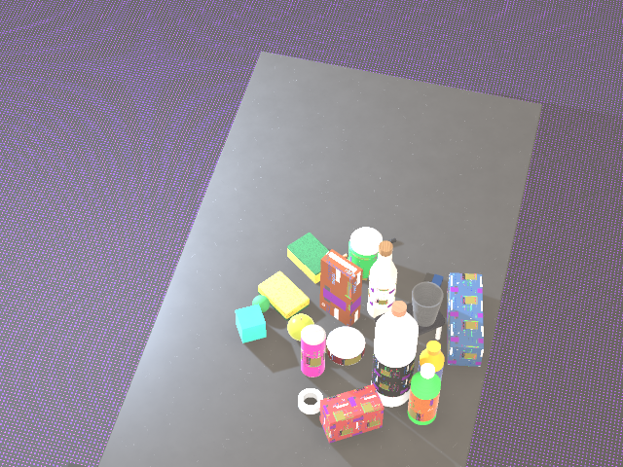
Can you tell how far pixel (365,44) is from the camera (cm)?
460

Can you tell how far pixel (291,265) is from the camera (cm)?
327

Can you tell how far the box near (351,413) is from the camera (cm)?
293

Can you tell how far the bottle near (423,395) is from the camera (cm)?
291

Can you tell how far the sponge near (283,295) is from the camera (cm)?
318

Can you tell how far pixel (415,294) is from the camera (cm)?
306

